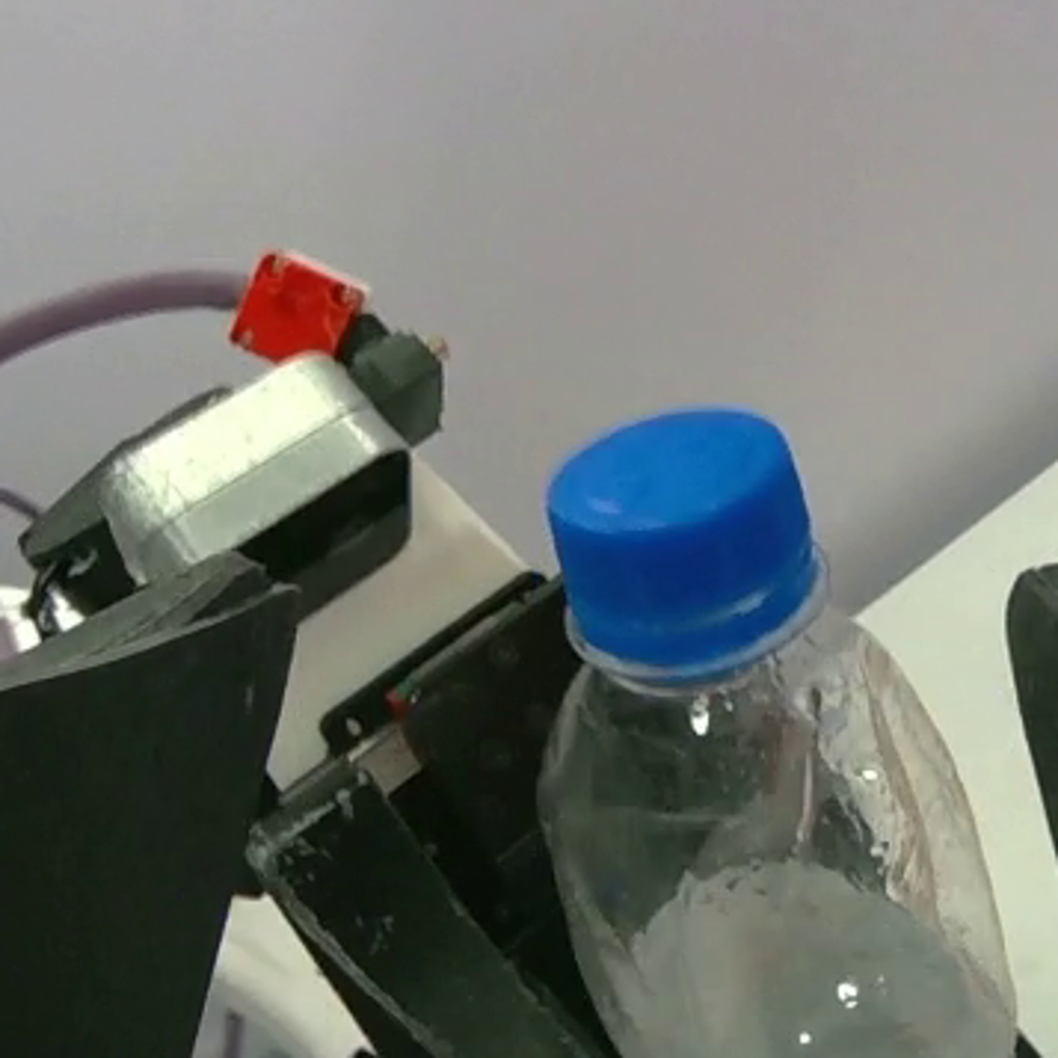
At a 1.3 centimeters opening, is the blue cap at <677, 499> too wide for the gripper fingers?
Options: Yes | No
Yes

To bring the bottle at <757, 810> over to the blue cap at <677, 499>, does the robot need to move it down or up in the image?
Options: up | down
up

